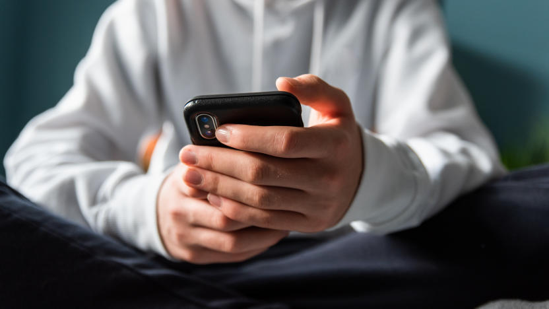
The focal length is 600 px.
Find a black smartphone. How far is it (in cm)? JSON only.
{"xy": [239, 112], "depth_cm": 38.1}
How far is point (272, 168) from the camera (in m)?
0.387
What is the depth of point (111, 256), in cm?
45.3
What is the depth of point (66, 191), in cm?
56.7
